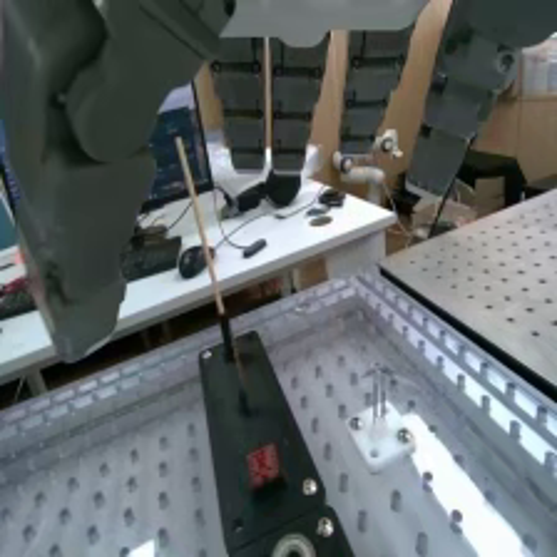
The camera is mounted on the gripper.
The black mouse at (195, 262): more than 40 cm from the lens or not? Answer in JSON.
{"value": true}
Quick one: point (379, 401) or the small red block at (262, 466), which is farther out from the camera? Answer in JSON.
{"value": "point (379, 401)"}
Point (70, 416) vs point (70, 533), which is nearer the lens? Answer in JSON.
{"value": "point (70, 533)"}
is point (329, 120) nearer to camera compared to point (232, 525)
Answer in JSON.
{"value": false}
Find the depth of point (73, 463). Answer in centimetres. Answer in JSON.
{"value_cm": 29.4}
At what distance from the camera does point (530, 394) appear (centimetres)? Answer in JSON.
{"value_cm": 25.8}
